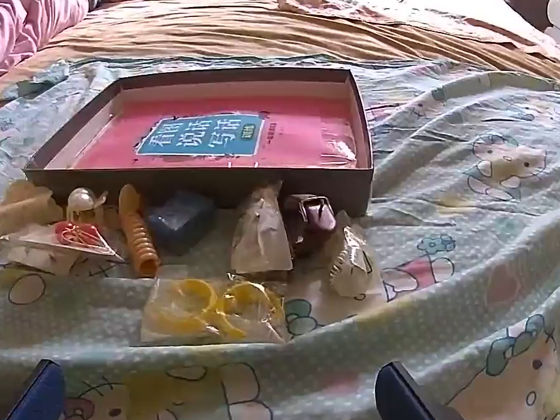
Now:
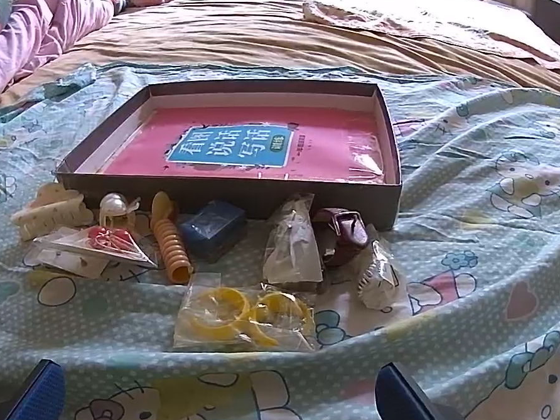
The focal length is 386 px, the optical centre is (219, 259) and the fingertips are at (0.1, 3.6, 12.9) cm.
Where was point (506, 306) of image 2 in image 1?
[485, 291]
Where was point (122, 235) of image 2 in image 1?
[89, 229]
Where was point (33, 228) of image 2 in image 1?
[3, 226]
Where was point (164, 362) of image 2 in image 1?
[130, 357]
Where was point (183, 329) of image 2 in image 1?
[151, 324]
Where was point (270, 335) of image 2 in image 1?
[239, 326]
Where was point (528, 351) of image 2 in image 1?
[510, 336]
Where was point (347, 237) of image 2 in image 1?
[314, 223]
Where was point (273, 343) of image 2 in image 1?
[242, 335]
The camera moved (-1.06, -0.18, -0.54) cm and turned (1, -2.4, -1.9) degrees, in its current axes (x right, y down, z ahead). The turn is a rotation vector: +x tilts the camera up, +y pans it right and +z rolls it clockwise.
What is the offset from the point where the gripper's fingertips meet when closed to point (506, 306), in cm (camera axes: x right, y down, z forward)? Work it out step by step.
In image 1: (485, 291)
Lens distortion: too large to triangulate
Estimated depth ≈ 19.7 cm
Right of the camera ≈ 18.5 cm
Down from the camera ≈ 3.0 cm
From the fingertips = (right, down, depth) − fingertips = (18.5, 3.0, 19.7) − (0.1, 3.6, 12.9) = (18.4, -0.6, 6.8) cm
Between the fingers? no
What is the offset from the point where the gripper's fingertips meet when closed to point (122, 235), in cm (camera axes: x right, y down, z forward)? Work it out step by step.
In image 1: (89, 229)
Lens distortion: too large to triangulate
Estimated depth ≈ 27.2 cm
Right of the camera ≈ -7.0 cm
Down from the camera ≈ -1.8 cm
From the fingertips = (right, down, depth) − fingertips = (-7.0, -1.8, 27.2) − (0.1, 3.6, 12.9) = (-7.1, -5.4, 14.3) cm
Between the fingers? no
